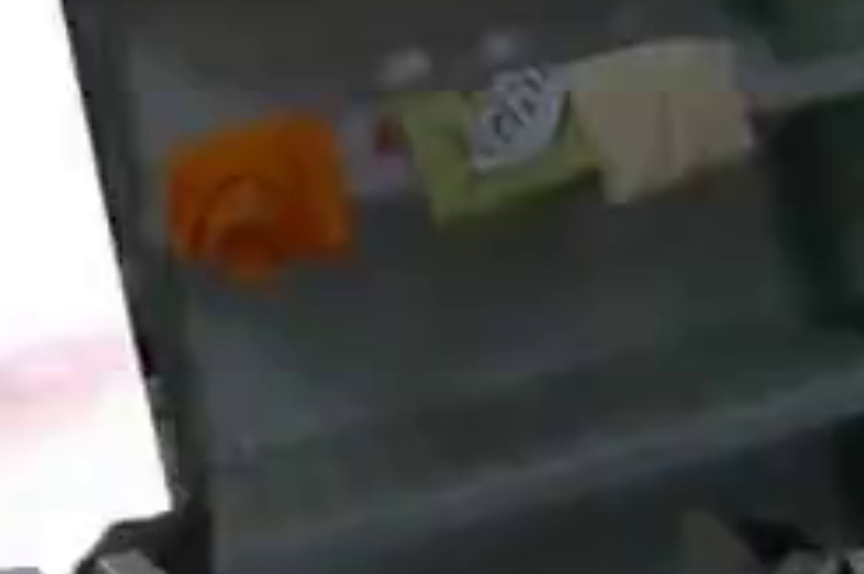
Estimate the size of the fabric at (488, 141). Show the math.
Real size ≈ 18.2 cm
Opposite edges: (413, 167), (572, 113)
Apparent size = √((572 - 413)² + (167 - 113)²) = 168 px
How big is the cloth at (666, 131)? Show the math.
Real size ≈ 15.3 cm
Opposite edges: (644, 47), (680, 182)
Apparent size = √((680 - 644)² + (182 - 47)²) = 140 px
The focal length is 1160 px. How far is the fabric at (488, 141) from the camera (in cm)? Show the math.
Depth = focal length × real size / apparent size = 1160 × 18.2 / 168 = 125.7 cm
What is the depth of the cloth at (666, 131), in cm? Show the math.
Depth = focal length × real size / apparent size = 1160 × 15.3 / 140 = 126.8 cm
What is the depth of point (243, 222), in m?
1.16
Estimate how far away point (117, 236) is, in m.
1.07
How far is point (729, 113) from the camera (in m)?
1.27
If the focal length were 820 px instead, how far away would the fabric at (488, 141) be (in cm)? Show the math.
Depth = focal length × real size / apparent size = 820 × 18.2 / 168 = 88.8 cm
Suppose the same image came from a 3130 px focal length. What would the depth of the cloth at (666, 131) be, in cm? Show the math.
Depth = focal length × real size / apparent size = 3130 × 15.3 / 140 = 342.1 cm
